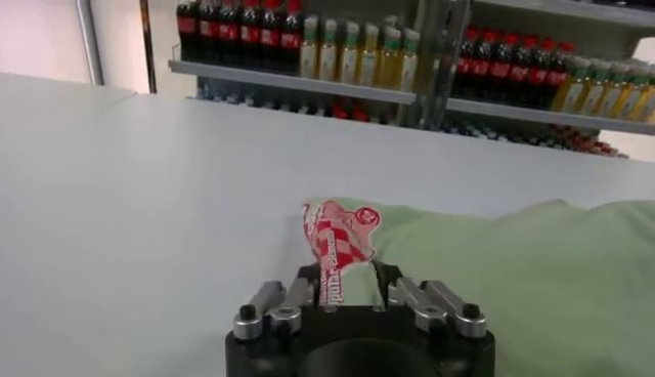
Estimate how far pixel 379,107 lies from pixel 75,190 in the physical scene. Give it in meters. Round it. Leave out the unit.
1.30
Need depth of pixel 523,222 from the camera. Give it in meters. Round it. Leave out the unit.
0.34
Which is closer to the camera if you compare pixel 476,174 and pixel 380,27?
pixel 476,174
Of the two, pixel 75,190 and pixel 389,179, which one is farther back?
pixel 389,179
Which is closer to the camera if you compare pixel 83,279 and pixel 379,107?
pixel 83,279
